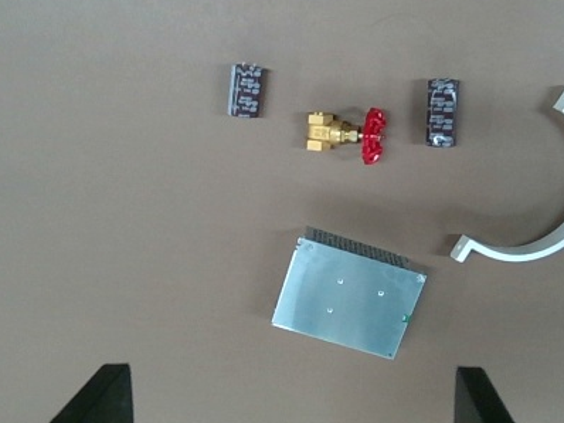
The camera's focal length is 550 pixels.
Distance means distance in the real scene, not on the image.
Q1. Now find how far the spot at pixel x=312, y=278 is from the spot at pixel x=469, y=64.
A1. about 25.4 centimetres

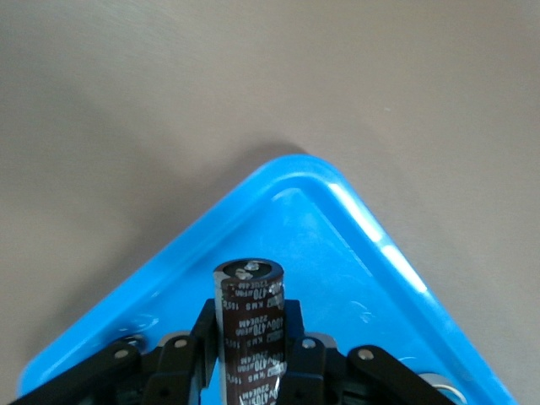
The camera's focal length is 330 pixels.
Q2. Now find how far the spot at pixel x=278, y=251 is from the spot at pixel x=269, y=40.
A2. about 14.3 centimetres

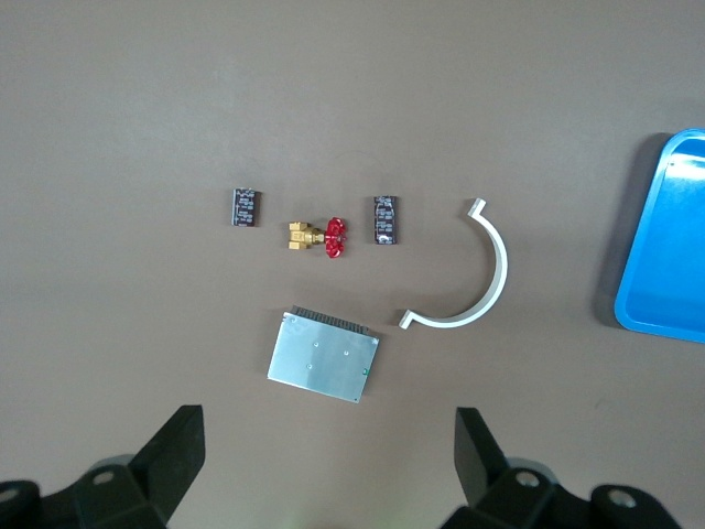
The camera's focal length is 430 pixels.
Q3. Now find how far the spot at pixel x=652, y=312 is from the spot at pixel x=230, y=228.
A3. about 59.4 centimetres

